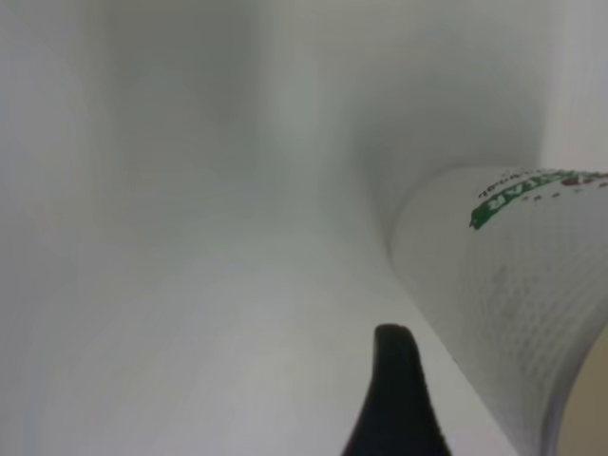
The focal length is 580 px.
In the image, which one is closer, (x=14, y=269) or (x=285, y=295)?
(x=14, y=269)

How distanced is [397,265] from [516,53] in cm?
9.6

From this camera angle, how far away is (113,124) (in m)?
0.202

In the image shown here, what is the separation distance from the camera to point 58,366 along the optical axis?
0.220m

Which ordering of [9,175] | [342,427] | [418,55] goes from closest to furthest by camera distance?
[9,175], [418,55], [342,427]

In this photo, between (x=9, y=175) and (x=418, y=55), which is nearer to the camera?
(x=9, y=175)

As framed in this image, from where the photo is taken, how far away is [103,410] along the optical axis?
229 mm

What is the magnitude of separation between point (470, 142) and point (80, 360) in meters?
0.175

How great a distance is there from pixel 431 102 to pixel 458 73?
0.015 metres

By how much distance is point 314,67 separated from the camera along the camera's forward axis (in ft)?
0.701

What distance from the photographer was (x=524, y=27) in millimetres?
229

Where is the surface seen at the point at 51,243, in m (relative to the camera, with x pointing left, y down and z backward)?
(0.092, 0.003, -0.208)

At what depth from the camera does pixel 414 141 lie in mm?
231

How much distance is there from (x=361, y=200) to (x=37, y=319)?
129 millimetres

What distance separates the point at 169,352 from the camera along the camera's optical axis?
230mm

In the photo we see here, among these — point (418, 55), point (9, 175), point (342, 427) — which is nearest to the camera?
point (9, 175)

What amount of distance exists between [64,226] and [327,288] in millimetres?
102

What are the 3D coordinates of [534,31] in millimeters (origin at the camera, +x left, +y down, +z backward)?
(-88, -80, -231)

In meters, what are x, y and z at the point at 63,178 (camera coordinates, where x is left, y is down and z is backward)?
(0.085, -0.020, -0.203)

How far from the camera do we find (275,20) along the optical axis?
0.206m

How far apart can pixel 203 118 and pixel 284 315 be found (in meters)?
0.085

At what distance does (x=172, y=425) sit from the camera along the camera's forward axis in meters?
0.238

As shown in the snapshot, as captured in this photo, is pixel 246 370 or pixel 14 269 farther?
pixel 246 370
